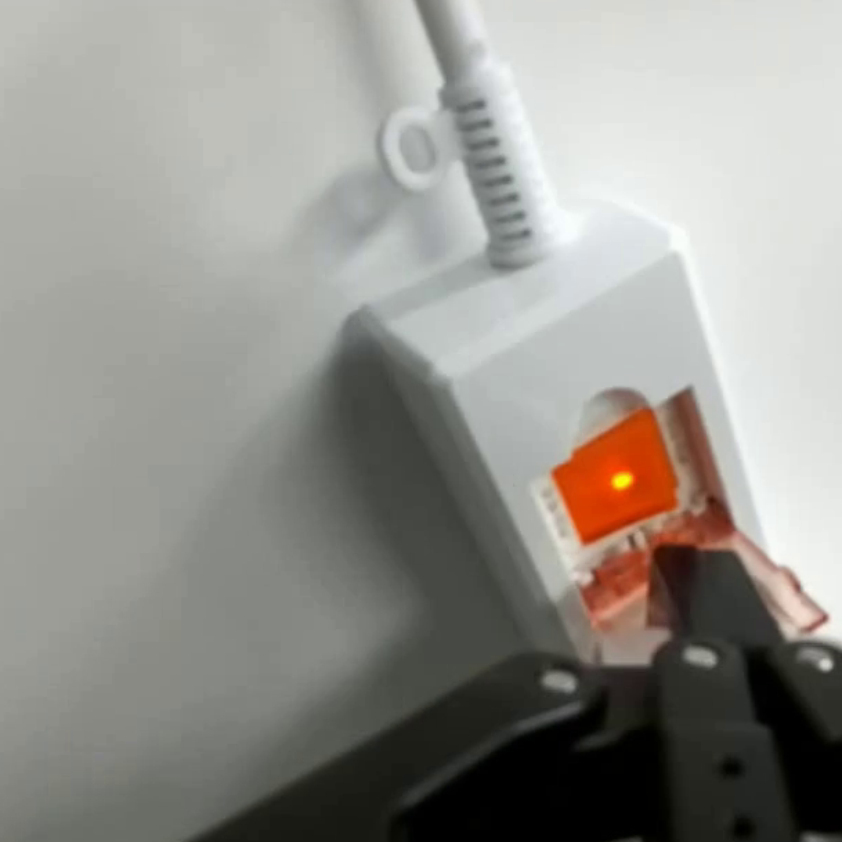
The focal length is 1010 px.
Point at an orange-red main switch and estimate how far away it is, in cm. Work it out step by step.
Pixel: (614, 479)
Endpoints: (563, 498), (667, 455)
Size in pixels = sqrt((667 - 563)^2 + (498 - 455)^2) = 113 px
Real size ≈ 2.1 cm
Distance from the camera = focal length * real size / size in pixels = 1010 * 2.1 / 113 = 18.8 cm
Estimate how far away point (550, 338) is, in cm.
16.3
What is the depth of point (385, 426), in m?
0.207
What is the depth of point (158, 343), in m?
0.181
